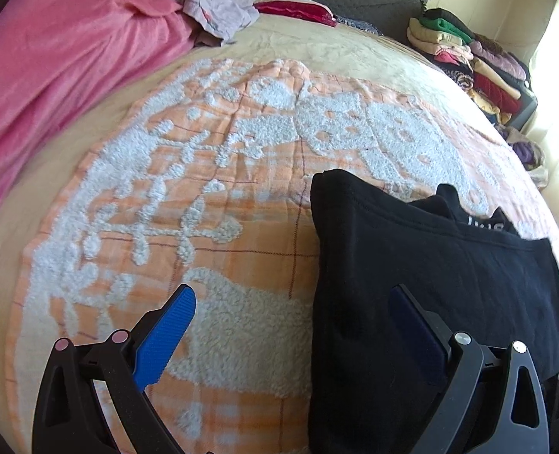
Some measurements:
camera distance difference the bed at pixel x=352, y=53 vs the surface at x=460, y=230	368 mm.
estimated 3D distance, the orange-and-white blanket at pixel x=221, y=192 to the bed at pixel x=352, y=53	667 mm.
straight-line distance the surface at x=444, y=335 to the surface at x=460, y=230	173 mm.
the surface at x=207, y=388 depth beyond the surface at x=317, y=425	21 mm.
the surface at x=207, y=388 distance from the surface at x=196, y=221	112 mm.
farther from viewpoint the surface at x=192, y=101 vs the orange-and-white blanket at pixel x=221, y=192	The surface at x=192, y=101.
